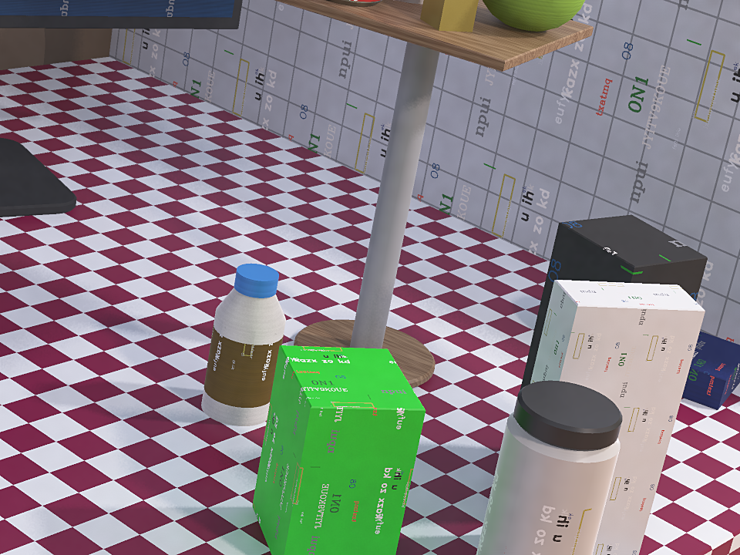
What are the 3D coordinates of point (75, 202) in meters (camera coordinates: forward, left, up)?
(1.552, 0.263, 0.067)

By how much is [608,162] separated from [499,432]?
1.229ft

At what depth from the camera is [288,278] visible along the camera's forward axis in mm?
1494

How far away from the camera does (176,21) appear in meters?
1.611

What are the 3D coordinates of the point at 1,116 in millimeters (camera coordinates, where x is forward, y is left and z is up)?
(1746, 371, 162)

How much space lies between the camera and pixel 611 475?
3.387ft

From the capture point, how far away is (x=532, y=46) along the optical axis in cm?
120.6

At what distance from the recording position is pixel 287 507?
105.9cm

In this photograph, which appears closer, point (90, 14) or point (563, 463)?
point (563, 463)

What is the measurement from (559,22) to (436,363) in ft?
1.009

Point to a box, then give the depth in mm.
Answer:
(337, 452), 1040 mm

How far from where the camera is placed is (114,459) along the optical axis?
1.163 m

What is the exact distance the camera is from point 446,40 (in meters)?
1.181

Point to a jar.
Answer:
(552,472)

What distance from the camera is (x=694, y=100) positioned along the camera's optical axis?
4.939 ft

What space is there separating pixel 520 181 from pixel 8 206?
477 mm

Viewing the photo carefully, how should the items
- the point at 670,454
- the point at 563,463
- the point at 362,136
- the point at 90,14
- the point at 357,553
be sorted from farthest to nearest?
the point at 362,136 → the point at 90,14 → the point at 670,454 → the point at 357,553 → the point at 563,463

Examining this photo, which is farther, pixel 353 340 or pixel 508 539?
pixel 353 340

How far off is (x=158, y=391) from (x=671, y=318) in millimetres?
391
